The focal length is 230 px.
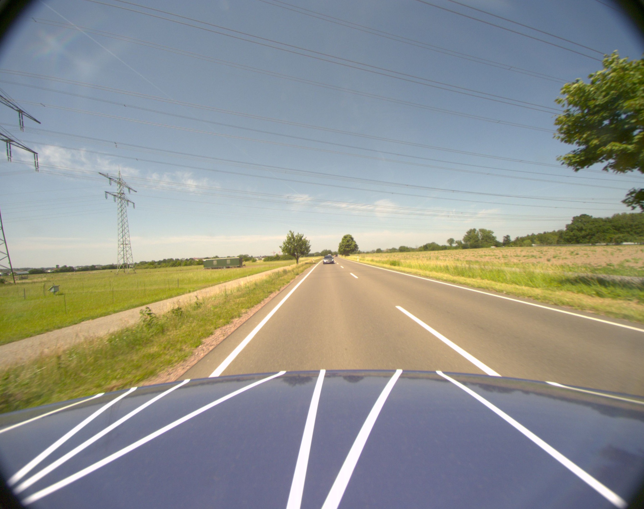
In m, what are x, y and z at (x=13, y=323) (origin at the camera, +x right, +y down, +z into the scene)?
(-15.10, 3.23, 11.02)

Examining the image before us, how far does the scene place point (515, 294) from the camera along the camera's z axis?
807cm

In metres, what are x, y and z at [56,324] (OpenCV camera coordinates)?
(-12.12, 3.06, 10.27)

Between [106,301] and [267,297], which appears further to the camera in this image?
[106,301]

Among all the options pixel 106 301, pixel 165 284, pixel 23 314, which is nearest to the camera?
pixel 23 314

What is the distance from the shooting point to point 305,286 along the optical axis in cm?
1230

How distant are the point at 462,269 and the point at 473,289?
435 centimetres

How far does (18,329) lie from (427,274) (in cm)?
2130

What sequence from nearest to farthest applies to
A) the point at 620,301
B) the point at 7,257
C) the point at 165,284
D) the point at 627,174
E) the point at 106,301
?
the point at 620,301
the point at 627,174
the point at 106,301
the point at 165,284
the point at 7,257

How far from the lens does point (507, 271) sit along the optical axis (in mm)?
12379

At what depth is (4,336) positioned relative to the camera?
893 centimetres

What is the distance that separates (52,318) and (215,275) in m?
24.9

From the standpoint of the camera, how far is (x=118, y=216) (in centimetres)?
6947

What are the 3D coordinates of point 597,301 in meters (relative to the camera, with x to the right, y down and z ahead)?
(8.03, 1.30, 6.61)

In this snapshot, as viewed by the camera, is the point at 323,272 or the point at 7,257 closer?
the point at 323,272

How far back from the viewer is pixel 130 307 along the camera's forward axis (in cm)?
1337

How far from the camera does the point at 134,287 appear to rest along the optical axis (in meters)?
25.3

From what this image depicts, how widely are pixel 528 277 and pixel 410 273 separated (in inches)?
311

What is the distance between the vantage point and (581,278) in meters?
9.28

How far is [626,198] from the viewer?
22.2ft

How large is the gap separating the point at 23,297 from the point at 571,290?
3913cm

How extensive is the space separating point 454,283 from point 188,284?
26422 mm

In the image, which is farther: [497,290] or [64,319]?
[64,319]
